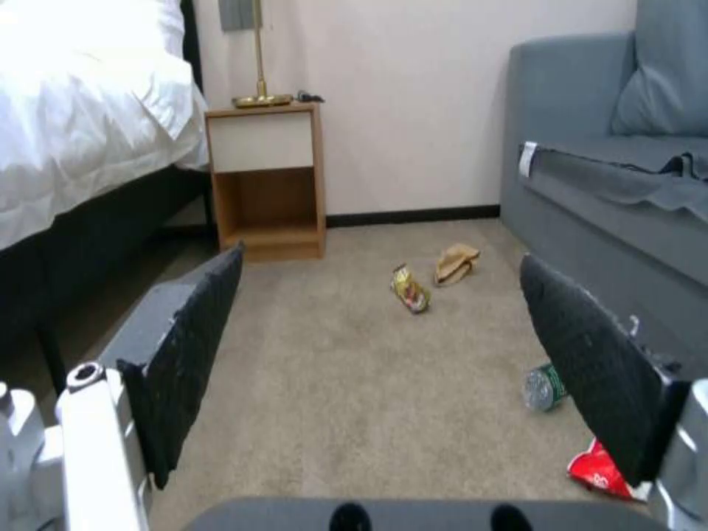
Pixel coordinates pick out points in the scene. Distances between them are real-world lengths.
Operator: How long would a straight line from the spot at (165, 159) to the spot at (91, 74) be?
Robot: It comes to 26.2 cm.
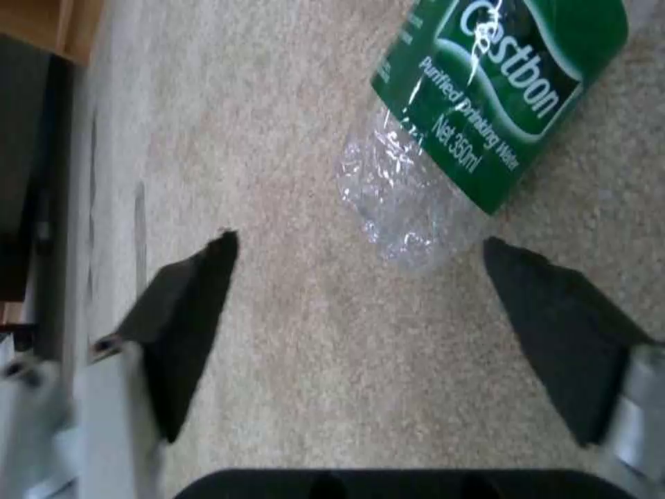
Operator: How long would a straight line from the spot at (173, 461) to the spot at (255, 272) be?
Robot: It comes to 21.4 cm.
